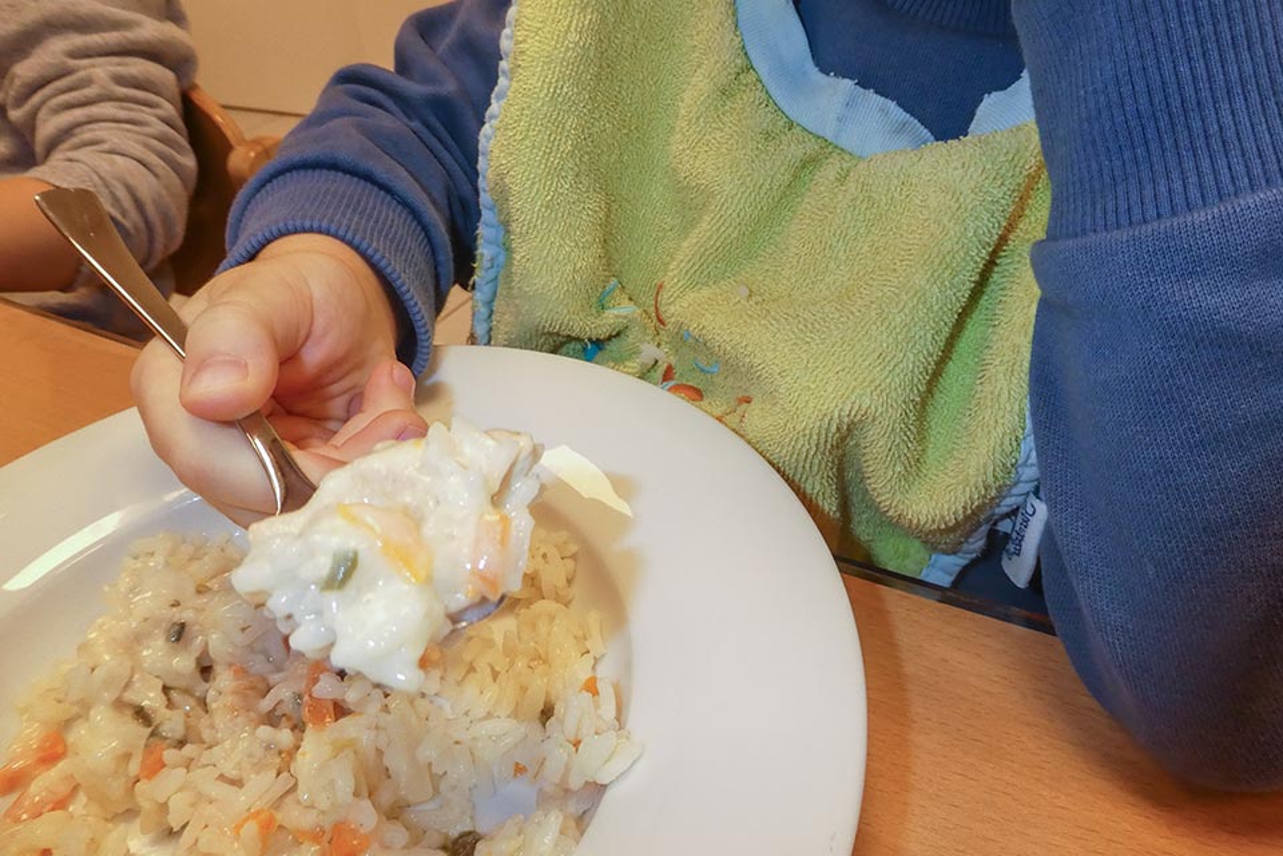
Estimate how far from the lens the food on fork @ (x=397, y=550) is. Answer in centimetres. Answer: Estimated at 25.6 cm.
Say the depth of the spot at (x=656, y=439). Answer in centimetres. Answer: Depth: 33.4 cm.
What's the camera's distance to the spot at (x=390, y=710)? Answer in centimetres. Answer: 30.5 cm.
